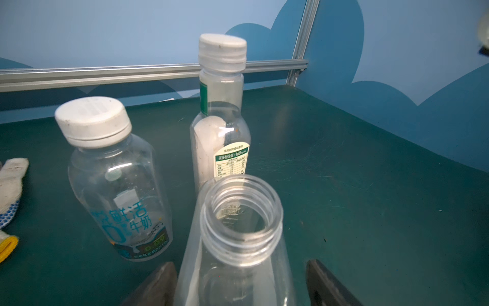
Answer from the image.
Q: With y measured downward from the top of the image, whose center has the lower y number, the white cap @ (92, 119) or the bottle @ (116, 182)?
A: the white cap
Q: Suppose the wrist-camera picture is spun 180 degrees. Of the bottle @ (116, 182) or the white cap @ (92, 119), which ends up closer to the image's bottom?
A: the white cap
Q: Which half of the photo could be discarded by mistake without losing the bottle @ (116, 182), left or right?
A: right
